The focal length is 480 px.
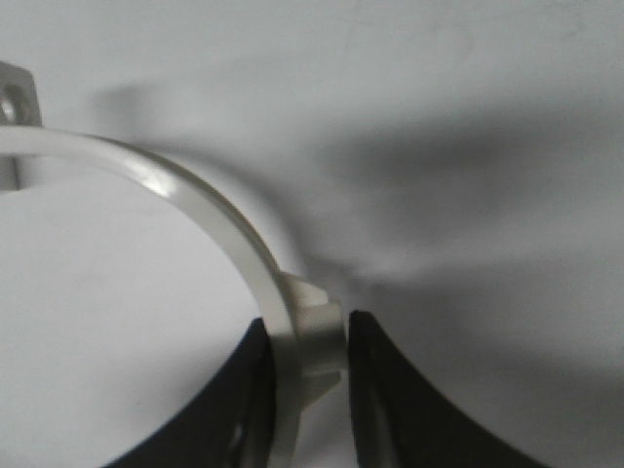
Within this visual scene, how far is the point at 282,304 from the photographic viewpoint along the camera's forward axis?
0.337 ft

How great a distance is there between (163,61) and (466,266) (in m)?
0.11

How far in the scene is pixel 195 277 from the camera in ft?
0.49

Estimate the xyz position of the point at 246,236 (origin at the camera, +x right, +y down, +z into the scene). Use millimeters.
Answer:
(-14, 3, 104)

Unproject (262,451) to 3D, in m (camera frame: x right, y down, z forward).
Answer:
(-0.006, 0.030, 0.064)

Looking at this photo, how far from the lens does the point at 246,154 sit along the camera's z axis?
14.6 cm

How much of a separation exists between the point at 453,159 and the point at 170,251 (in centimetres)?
9.0

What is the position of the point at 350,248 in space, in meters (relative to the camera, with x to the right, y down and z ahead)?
(0.013, 0.008, 0.145)

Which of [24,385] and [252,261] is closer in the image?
[252,261]

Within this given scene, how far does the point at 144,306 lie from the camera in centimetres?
15.0

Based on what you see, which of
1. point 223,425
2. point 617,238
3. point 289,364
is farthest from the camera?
point 617,238

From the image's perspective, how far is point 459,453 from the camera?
0.205 ft

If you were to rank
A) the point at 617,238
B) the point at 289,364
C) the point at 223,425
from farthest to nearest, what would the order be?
1. the point at 617,238
2. the point at 289,364
3. the point at 223,425

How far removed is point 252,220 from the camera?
147 millimetres

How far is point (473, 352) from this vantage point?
0.14 m

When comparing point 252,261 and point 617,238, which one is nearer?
point 252,261

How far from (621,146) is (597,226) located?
24mm

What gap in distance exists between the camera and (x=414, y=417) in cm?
7.2

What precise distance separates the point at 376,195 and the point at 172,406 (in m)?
0.09

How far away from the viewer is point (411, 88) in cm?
14.2

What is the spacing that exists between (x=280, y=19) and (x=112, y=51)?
5.2 centimetres

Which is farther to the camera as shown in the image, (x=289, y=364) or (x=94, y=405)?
(x=94, y=405)

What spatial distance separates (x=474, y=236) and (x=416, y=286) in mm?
22
